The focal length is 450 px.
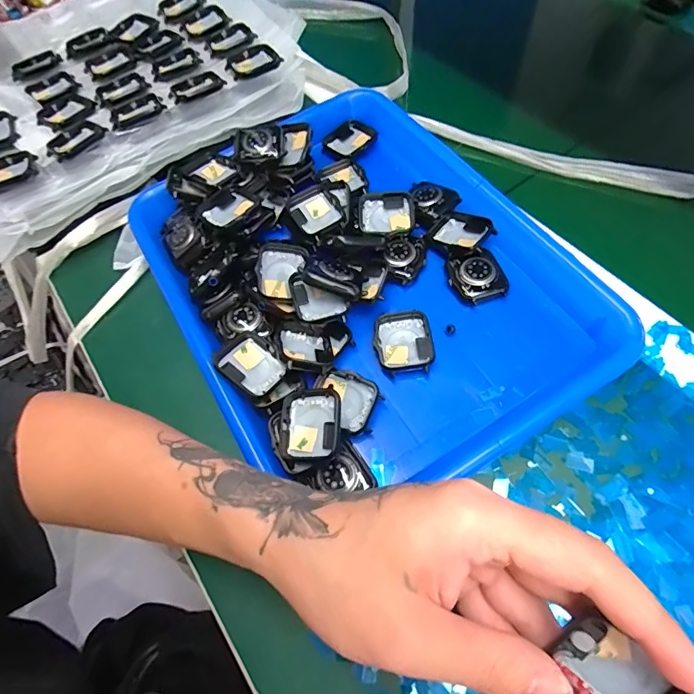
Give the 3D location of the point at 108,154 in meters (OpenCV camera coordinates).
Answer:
(-0.206, -0.166, 0.387)

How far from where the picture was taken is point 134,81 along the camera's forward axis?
0.42m

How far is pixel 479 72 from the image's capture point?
4.873ft

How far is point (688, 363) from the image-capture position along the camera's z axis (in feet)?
0.95

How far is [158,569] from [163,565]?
10 mm

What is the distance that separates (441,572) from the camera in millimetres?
154

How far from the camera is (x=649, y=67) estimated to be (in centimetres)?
218.4

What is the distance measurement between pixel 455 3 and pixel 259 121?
1.06 meters

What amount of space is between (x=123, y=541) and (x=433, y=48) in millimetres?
1423

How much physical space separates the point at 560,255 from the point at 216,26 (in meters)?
0.39

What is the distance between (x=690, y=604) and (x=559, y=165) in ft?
1.06

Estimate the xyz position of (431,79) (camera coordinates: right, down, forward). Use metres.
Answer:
(0.249, -0.791, 1.329)

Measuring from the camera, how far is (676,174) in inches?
13.85

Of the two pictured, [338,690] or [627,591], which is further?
[338,690]

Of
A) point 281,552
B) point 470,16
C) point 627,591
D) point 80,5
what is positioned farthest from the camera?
point 470,16

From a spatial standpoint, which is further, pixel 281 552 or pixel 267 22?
pixel 267 22

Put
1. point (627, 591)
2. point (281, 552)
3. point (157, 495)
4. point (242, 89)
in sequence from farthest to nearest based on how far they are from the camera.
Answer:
point (242, 89) → point (157, 495) → point (281, 552) → point (627, 591)

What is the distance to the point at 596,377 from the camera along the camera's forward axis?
26.5 cm

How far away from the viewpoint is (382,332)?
0.32m

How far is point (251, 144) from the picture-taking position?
37.7 centimetres

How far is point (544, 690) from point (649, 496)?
15.0cm

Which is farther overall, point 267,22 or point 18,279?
point 18,279

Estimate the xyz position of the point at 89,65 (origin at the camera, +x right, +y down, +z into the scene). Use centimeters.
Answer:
(-25.1, -27.4, 43.7)
